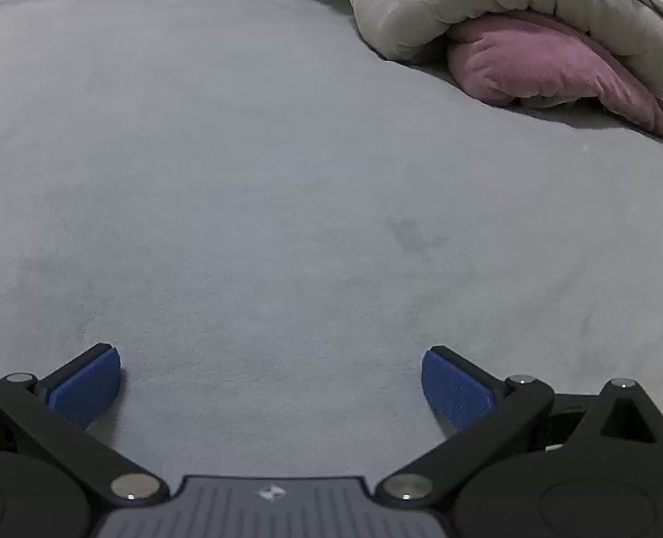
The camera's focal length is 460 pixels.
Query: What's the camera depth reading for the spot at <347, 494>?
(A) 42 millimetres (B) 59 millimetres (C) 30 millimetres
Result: (B)
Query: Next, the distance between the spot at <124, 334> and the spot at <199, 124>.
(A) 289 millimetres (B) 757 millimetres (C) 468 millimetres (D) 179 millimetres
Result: (D)
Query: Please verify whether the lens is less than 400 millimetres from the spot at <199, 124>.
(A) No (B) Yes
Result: (B)
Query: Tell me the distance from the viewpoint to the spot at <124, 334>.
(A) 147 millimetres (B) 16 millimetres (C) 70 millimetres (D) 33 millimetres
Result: (A)
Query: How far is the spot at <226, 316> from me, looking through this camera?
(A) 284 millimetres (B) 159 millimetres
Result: (B)
